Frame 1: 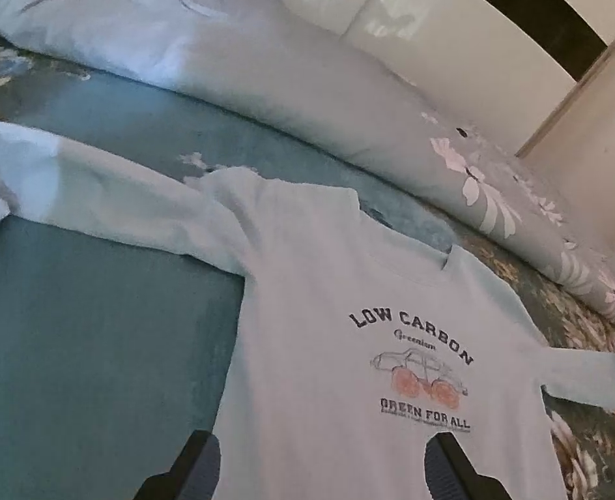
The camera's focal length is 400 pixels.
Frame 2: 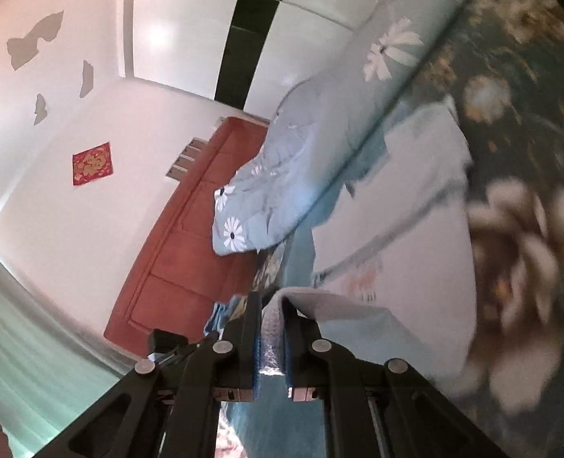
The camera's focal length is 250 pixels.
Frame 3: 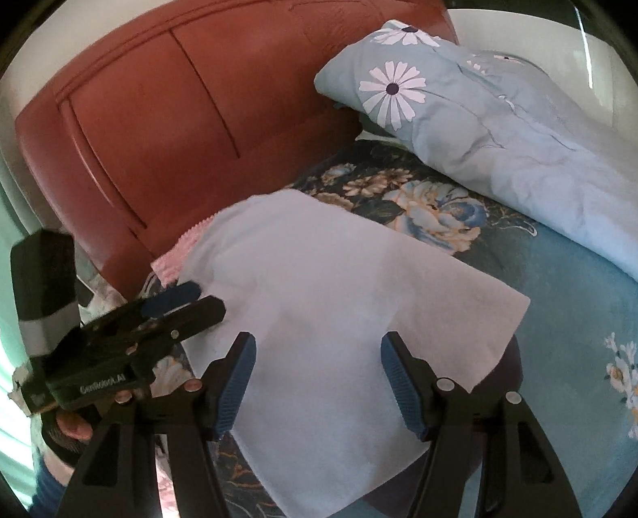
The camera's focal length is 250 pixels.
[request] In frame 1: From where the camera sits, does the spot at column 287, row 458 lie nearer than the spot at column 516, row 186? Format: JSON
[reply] {"estimate": true}
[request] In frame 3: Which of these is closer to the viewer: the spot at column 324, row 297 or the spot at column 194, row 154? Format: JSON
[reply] {"estimate": "spot at column 324, row 297"}
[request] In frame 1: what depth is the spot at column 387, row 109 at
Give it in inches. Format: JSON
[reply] {"estimate_in": 26.9}
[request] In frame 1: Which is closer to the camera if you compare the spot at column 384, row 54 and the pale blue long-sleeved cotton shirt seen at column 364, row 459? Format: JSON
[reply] {"estimate": "pale blue long-sleeved cotton shirt seen at column 364, row 459"}
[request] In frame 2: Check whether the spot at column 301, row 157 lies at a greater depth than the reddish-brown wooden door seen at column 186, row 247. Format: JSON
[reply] {"estimate": false}
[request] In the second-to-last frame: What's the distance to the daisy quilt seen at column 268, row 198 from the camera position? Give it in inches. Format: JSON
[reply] {"estimate_in": 41.3}
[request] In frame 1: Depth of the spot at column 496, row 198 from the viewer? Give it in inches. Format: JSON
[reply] {"estimate_in": 24.6}
